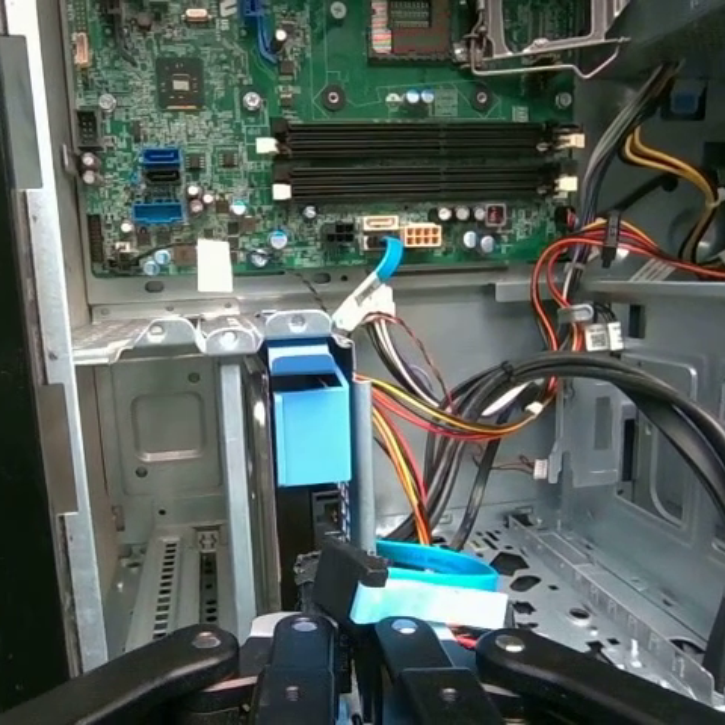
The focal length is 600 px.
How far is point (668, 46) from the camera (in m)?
0.270
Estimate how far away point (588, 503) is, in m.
0.316
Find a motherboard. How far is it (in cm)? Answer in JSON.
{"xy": [296, 132], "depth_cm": 28.1}
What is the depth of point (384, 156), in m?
0.291
